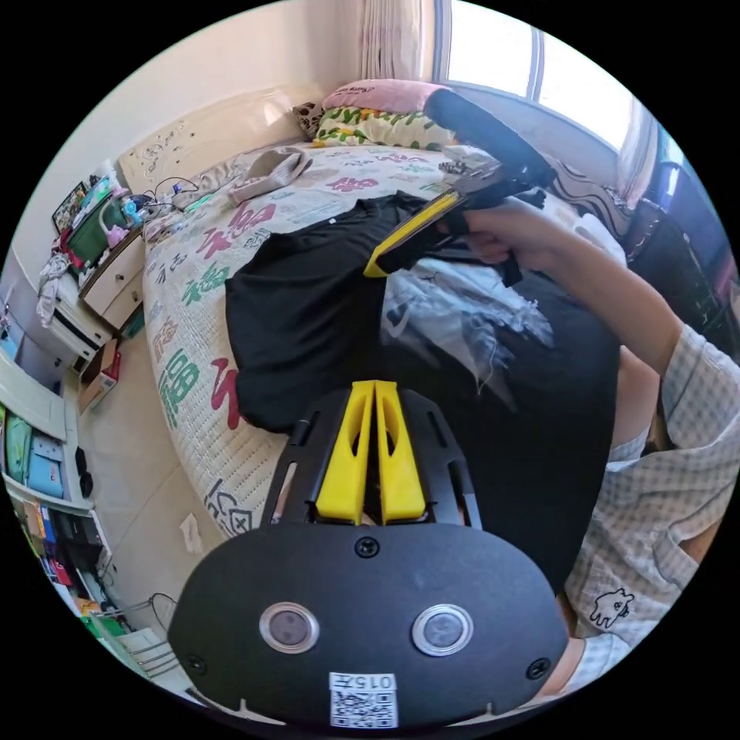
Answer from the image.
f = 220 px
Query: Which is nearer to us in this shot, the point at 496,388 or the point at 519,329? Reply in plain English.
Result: For the point at 496,388 versus the point at 519,329, closer to the camera is the point at 496,388.
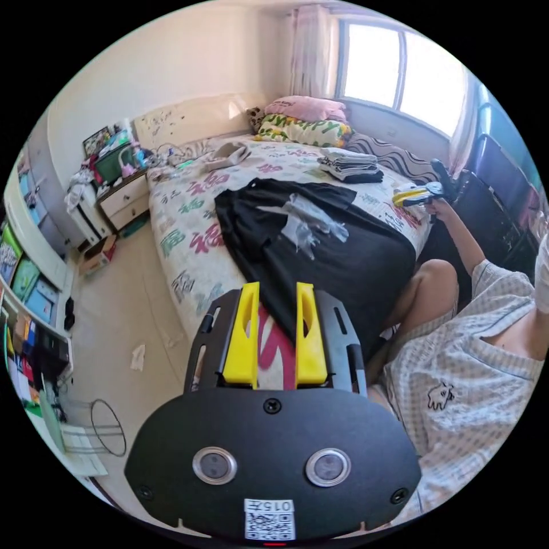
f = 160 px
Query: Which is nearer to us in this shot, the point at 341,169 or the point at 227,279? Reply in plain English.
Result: For the point at 341,169 versus the point at 227,279, closer to the camera is the point at 227,279.
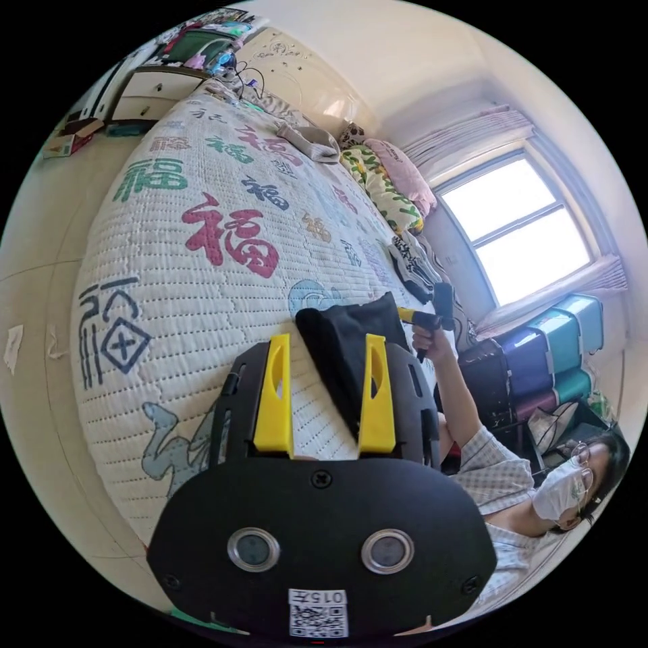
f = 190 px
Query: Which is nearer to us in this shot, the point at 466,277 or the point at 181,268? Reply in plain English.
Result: For the point at 466,277 versus the point at 181,268, closer to the camera is the point at 181,268.
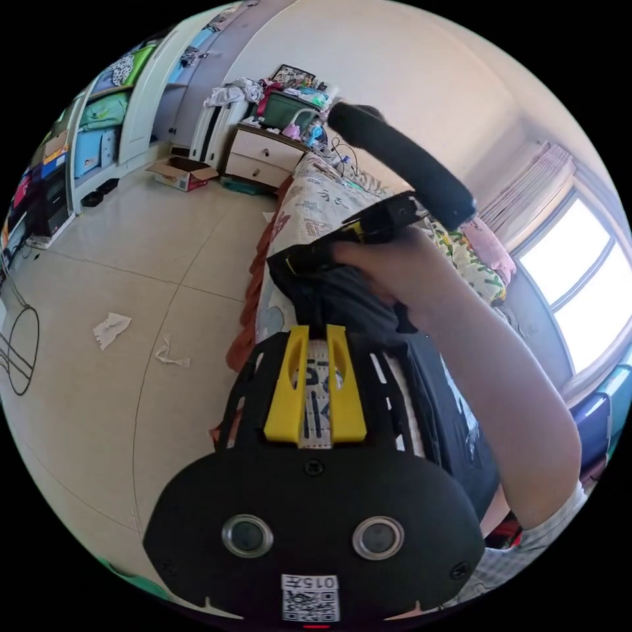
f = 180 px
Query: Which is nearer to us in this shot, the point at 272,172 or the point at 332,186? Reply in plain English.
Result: For the point at 272,172 versus the point at 332,186, closer to the camera is the point at 332,186.
